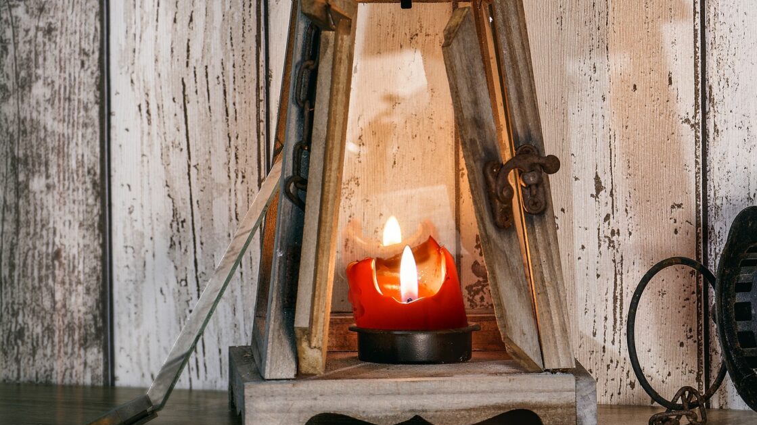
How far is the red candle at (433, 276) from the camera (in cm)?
124.3
